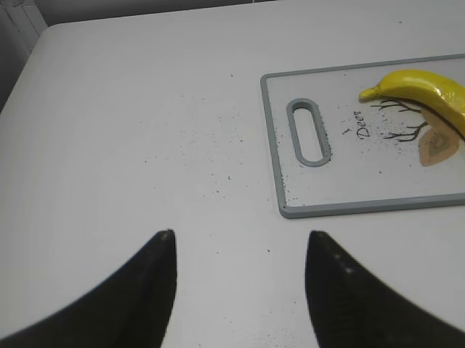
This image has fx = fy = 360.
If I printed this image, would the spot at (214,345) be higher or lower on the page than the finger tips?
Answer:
lower
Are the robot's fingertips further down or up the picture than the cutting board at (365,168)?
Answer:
down
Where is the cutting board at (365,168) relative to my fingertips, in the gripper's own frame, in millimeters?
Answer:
139 millimetres to the right, then 69 millimetres down, then 264 millimetres forward
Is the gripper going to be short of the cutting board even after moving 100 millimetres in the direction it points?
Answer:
yes
